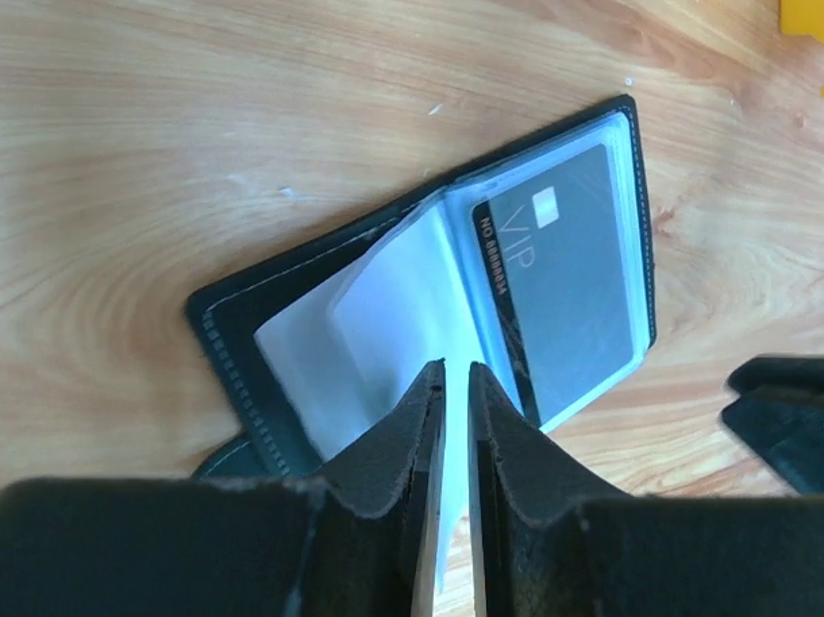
Query: Should a rope on the grey credit card at (547,222) be pulled leftwards to centre it in the frame?
Result: yes
Query: Is the strip of image to the left of the grey credit card at (547,222) wider than the strip to its right?
Result: yes
